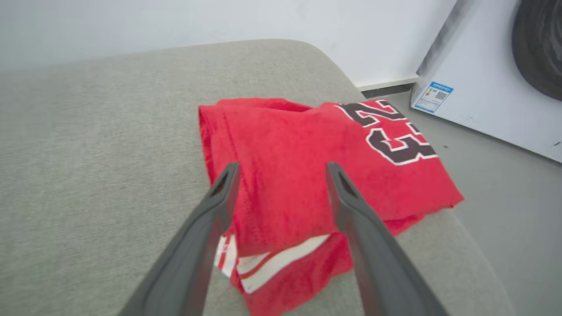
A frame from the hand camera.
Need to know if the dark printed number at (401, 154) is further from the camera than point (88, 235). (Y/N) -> Y.
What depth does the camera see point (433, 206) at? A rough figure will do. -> About 7 in.
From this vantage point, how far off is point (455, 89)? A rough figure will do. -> About 26 in.
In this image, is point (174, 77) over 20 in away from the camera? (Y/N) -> N.
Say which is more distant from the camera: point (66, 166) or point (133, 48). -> Point (133, 48).
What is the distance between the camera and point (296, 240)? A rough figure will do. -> About 6 in.
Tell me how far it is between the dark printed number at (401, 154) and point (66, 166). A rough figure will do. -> About 12 in.
